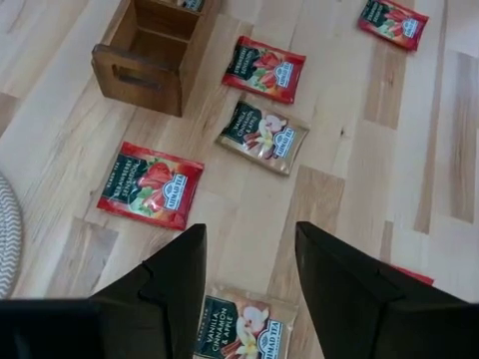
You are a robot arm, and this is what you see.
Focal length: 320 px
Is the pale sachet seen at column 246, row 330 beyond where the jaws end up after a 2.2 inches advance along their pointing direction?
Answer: Yes.
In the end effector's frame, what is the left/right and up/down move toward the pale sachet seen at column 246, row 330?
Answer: Right by 0.3 inches and down by 5.6 inches.
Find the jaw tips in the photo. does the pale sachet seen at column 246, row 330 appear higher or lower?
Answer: Lower.
